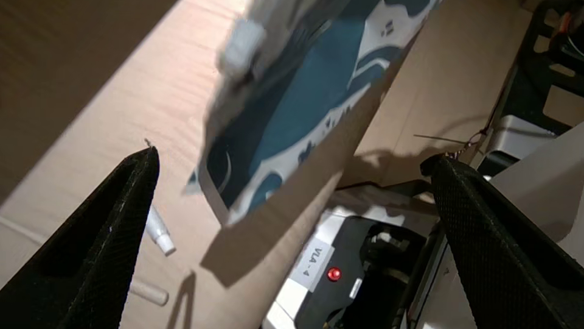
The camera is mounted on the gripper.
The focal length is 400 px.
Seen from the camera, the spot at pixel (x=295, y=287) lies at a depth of 78.6 cm.
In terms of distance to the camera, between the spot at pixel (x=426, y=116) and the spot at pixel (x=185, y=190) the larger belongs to the spot at pixel (x=426, y=116).
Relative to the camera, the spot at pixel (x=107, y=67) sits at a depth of 33.4 cm.
